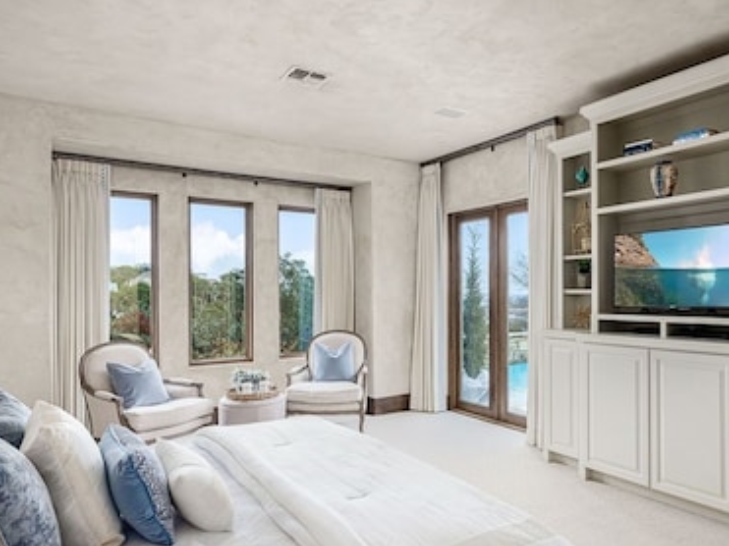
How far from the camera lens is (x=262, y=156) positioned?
18.5ft

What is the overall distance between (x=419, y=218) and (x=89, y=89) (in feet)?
10.8

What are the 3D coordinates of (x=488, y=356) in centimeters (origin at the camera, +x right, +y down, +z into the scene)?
(130, 87, 577)

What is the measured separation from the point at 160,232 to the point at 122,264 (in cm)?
44

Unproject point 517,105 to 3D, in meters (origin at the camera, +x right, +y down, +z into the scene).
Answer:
(1.22, -1.32, 4.46)

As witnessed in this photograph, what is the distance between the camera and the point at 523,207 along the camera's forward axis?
5.35m

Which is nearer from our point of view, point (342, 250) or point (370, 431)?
point (370, 431)

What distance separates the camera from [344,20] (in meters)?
3.17

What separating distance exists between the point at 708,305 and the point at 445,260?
318cm

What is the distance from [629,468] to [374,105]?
321 centimetres

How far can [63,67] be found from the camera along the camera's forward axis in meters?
4.04

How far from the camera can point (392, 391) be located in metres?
6.25

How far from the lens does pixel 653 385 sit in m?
3.29

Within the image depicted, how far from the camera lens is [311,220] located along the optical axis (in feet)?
21.3

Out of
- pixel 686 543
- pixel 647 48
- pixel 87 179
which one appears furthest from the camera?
pixel 87 179

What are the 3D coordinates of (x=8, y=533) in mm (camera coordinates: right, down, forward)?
(-784, 586, 1352)

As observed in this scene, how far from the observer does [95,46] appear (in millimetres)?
3677

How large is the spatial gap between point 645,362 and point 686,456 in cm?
60

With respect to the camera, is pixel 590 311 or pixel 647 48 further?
pixel 590 311

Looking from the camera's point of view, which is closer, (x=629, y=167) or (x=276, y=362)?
(x=629, y=167)

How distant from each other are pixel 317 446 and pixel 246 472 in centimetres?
38

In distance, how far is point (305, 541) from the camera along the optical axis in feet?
5.11

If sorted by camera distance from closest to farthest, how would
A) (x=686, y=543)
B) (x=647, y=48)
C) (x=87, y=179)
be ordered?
(x=686, y=543) < (x=647, y=48) < (x=87, y=179)
